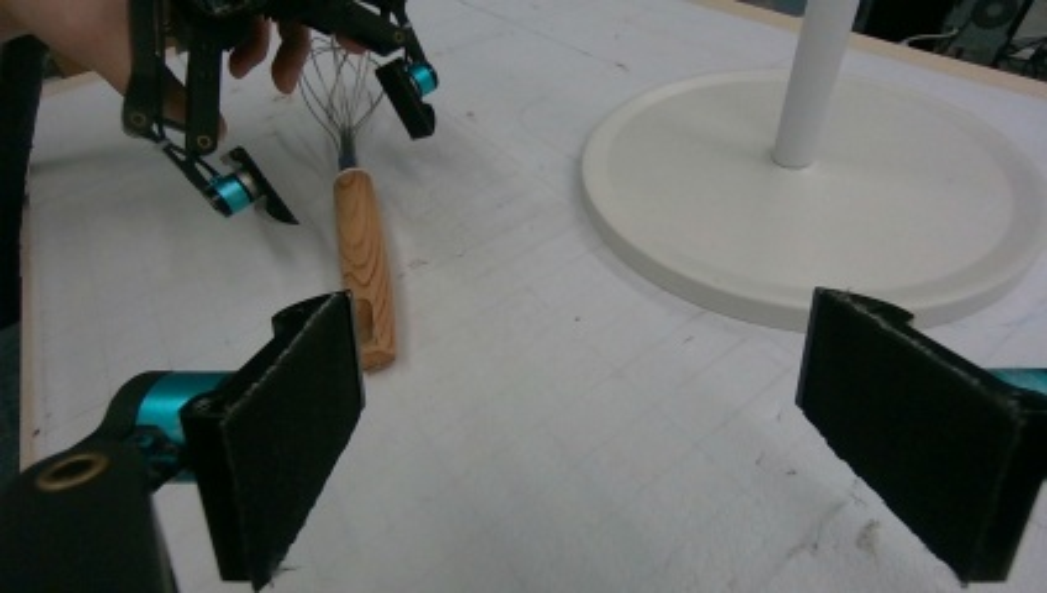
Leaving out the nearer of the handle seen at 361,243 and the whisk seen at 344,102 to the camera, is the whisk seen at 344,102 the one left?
yes

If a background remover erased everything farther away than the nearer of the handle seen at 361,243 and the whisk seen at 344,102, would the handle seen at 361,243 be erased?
no

